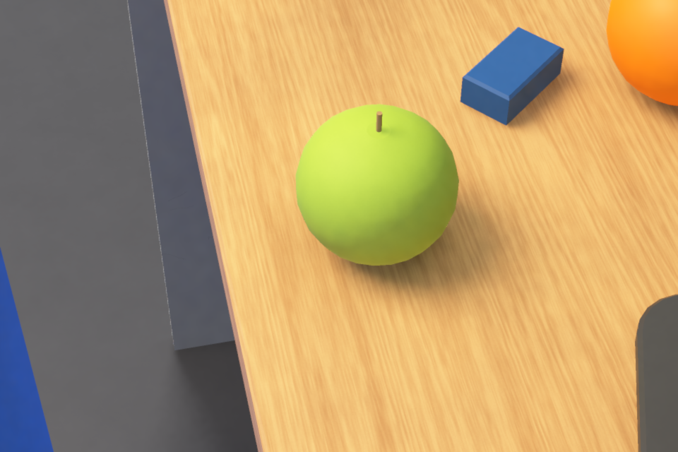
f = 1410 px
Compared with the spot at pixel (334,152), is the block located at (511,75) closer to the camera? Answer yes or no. no
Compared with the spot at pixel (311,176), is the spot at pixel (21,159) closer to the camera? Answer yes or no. no
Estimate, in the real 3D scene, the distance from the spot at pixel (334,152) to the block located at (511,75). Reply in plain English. Straight line: 14.0 cm.
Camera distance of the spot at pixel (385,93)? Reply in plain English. The depth is 72.8 cm.
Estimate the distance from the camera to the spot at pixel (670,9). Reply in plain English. I'd say 67.1 cm.
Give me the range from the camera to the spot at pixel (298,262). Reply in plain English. Approximately 65.0 cm.
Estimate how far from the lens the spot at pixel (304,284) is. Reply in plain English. 64.0 cm.
